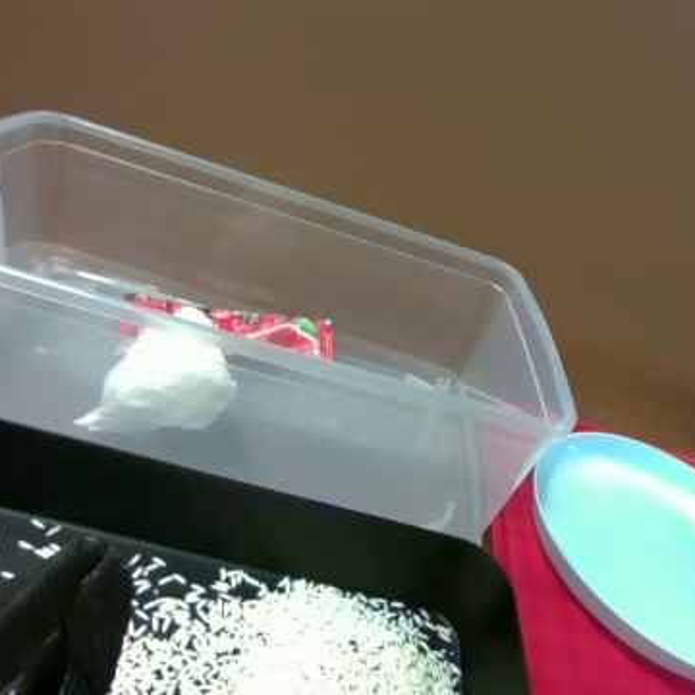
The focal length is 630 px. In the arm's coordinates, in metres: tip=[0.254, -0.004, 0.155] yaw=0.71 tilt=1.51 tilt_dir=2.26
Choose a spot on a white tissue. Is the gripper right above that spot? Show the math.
White tissue: pixel (168, 387)
Where the gripper would land: below the picture
Error right in the picture ≈ -0.078 m
Error up in the picture ≈ 0.149 m
Picture right, in the arm's axes = (cos(yaw), sin(yaw)) = (cos(0.71), sin(0.71)) = (0.758, 0.652)
Picture up, in the arm's axes = (-sin(yaw), cos(yaw)) = (-0.652, 0.758)
Move = error right * picture right + error up * picture up = -0.078 * (0.758, 0.652) + 0.149 * (-0.652, 0.758) = (-0.156, 0.062) m
New position = tip + move = (0.254, -0.004) + (-0.156, 0.062) = (0.098, 0.058) m
Length of the move = sqrt((-0.156)^2 + 0.062^2) = 0.168 m
Lined up (within 0.02 m)? 0.168 >= 0.02, so no
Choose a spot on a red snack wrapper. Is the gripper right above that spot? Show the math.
Red snack wrapper: pixel (302, 334)
Where the gripper would land: below the picture
Error right in the picture ≈ -0.037 m
Error up in the picture ≈ 0.302 m
Picture right, in the arm's axes = (cos(yaw), sin(yaw)) = (cos(0.71), sin(0.71)) = (0.758, 0.652)
Picture up, in the arm's axes = (-sin(yaw), cos(yaw)) = (-0.652, 0.758)
Move = error right * picture right + error up * picture up = -0.037 * (0.758, 0.652) + 0.302 * (-0.652, 0.758) = (-0.225, 0.205) m
New position = tip + move = (0.254, -0.004) + (-0.225, 0.205) = (0.029, 0.201) m
Length of the move = sqrt((-0.225)^2 + 0.205^2) = 0.304 m
Lined up (within 0.02 m)? 0.304 >= 0.02, so no
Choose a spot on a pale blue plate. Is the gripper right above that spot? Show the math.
Pale blue plate: pixel (636, 518)
Where the gripper would land: below the picture
Error right in the picture ≈ 0.202 m
Error up in the picture ≈ 0.232 m
Picture right, in the arm's axes = (cos(yaw), sin(yaw)) = (cos(0.71), sin(0.71)) = (0.758, 0.652)
Picture up, in the arm's axes = (-sin(yaw), cos(yaw)) = (-0.652, 0.758)
Move = error right * picture right + error up * picture up = 0.202 * (0.758, 0.652) + 0.232 * (-0.652, 0.758) = (0.002, 0.308) m
New position = tip + move = (0.254, -0.004) + (0.002, 0.308) = (0.256, 0.304) m
Length of the move = sqrt(0.002^2 + 0.308^2) = 0.308 m
Lined up (within 0.02 m)? 0.308 >= 0.02, so no
